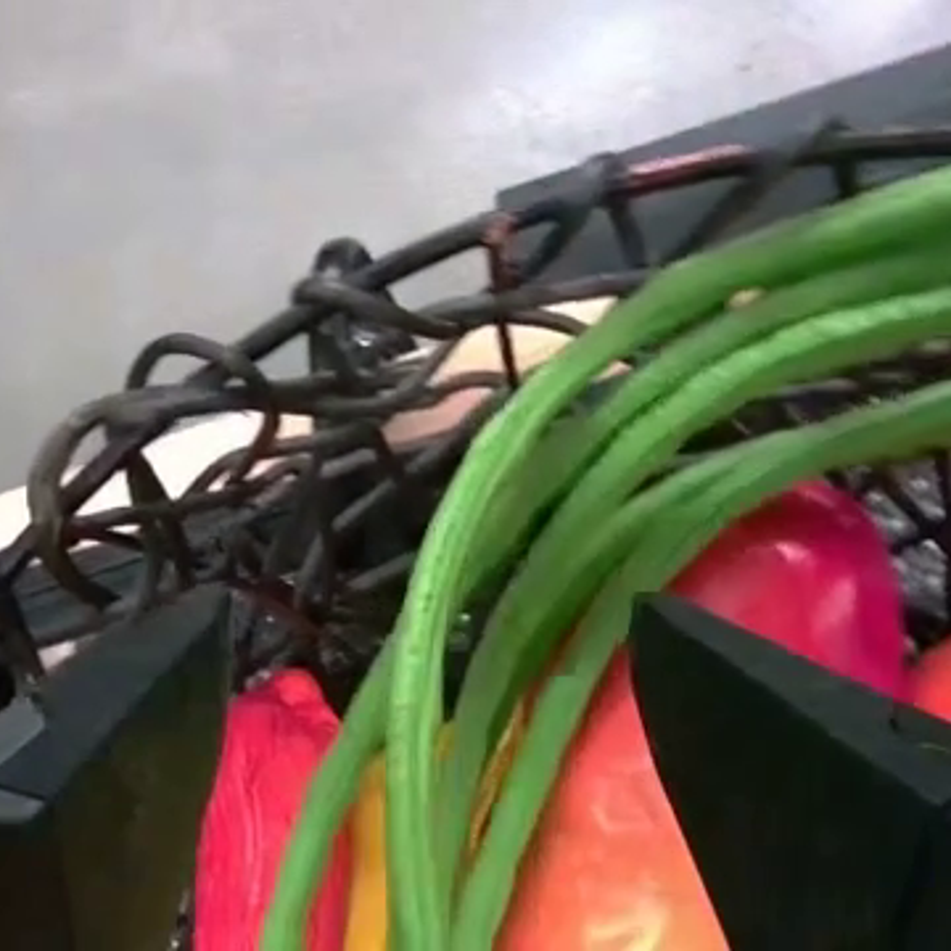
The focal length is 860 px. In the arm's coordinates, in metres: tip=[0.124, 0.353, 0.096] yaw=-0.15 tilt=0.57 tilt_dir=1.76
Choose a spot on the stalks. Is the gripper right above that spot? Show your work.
Stalks: pixel (656, 397)
Where the gripper would land: (486, 636)
Gap right in the picture: about 0.033 m
Gap up in the picture: about 0.042 m
Picture right, in the arm's axes = (cos(yaw), sin(yaw)) = (cos(-0.15), sin(-0.15)) = (0.989, -0.149)
Picture up, in the arm's axes = (-sin(yaw), cos(yaw)) = (0.149, 0.989)
Move = gap right * picture right + gap up * picture up = 0.033 * (0.989, -0.149) + 0.042 * (0.149, 0.989) = (0.039, 0.037) m
Goal = tip + move = (0.124, 0.353) + (0.039, 0.037) = (0.163, 0.390) m
Distance to move = sqrt(0.039^2 + 0.037^2) = 0.054 m
Lined up (within 0.02 m)? 0.054 >= 0.02, so no
